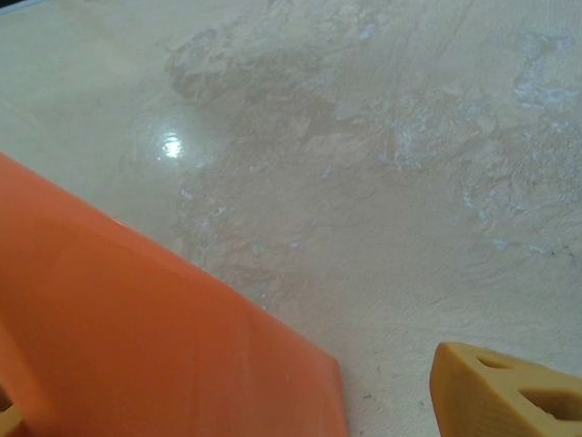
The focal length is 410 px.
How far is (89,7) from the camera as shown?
17.19 inches

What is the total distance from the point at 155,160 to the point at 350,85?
16.2cm

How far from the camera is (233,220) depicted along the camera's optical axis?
0.908 ft

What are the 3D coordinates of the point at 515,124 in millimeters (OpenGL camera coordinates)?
(131, 55, -241)

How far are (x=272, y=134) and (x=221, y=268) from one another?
0.337 feet

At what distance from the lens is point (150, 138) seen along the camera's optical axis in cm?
33.0

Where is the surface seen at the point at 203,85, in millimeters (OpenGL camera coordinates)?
(-73, 111, -334)

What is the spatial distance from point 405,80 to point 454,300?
148 mm

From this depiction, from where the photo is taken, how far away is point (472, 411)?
78 millimetres

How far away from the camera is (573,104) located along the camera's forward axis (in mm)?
235

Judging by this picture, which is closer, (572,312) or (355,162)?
(572,312)

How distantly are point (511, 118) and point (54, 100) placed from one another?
0.40 metres

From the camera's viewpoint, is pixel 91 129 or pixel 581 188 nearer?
pixel 581 188

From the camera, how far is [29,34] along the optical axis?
0.46 metres

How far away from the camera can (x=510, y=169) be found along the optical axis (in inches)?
9.17

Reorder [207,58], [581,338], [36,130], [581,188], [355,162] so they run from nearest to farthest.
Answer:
[581,338], [581,188], [355,162], [207,58], [36,130]

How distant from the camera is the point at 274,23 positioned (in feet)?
1.10

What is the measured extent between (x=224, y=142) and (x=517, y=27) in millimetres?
211

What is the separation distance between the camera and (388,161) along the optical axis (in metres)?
0.26

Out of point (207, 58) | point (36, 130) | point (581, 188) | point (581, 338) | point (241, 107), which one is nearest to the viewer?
point (581, 338)

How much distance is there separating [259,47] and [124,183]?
156 mm

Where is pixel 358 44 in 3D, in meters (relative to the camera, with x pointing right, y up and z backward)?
(0.050, 0.128, -0.299)
